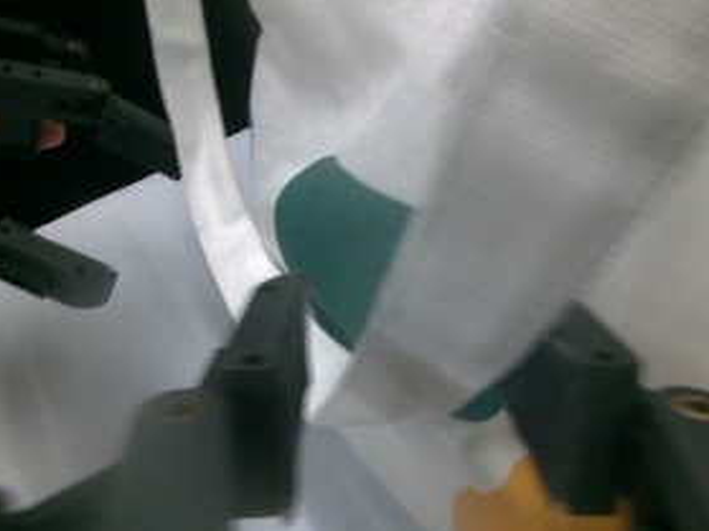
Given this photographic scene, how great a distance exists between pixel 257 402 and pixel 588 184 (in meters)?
0.052

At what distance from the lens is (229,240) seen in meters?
0.218

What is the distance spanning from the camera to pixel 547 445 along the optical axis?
3.30 inches

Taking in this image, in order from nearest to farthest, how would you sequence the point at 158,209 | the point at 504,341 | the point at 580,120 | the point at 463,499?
the point at 580,120 → the point at 504,341 → the point at 463,499 → the point at 158,209

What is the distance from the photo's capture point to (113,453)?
10.47 inches

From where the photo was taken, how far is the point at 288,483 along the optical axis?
0.080 m

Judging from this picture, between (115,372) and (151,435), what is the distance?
0.853 ft

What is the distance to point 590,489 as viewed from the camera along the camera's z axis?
0.079m

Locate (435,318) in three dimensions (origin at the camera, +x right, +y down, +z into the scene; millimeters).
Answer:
(13, 9, 90)

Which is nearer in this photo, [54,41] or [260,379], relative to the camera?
[260,379]

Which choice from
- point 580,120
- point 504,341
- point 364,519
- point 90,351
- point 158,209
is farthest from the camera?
point 158,209

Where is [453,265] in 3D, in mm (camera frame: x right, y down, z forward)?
(15, 0, 83)

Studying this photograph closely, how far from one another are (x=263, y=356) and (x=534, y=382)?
0.042m

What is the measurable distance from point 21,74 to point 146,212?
0.577 feet

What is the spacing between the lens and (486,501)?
0.550 feet

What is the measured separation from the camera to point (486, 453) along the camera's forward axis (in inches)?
6.75

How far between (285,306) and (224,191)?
146 mm

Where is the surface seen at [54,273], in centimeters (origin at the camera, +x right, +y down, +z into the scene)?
(-9.9, 0.3, 18.2)

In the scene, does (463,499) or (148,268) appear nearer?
(463,499)

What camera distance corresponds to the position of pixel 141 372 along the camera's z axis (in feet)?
0.968

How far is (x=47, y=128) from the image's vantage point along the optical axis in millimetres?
242
